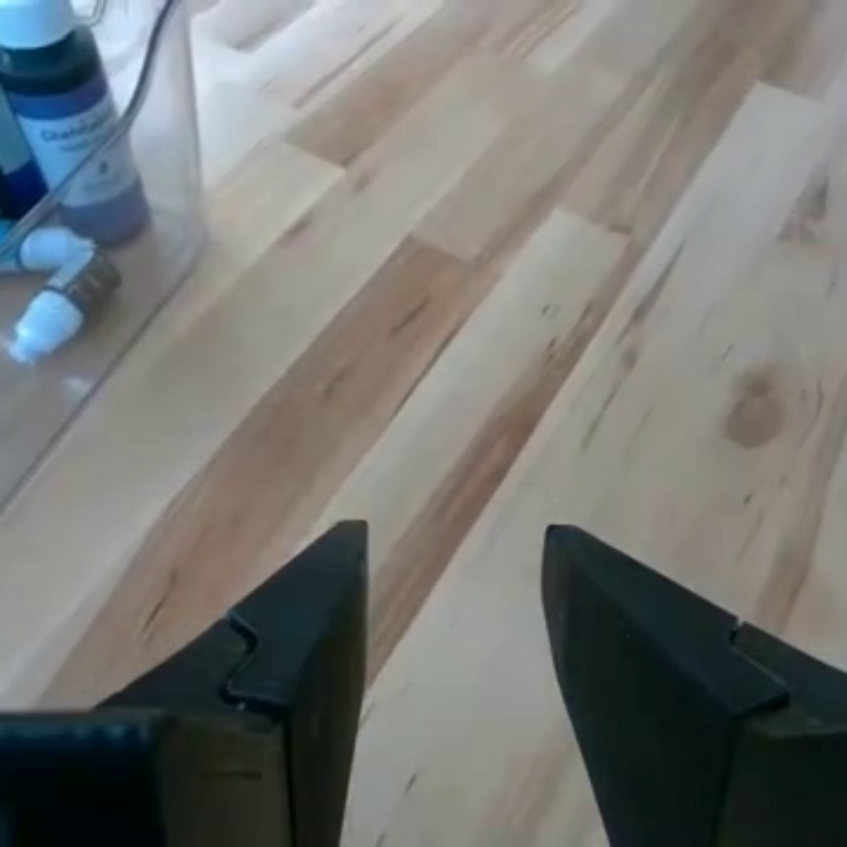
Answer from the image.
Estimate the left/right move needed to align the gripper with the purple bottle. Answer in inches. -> 4.9 inches to the left
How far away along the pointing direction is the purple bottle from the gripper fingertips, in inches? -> Approx. 6.9 inches
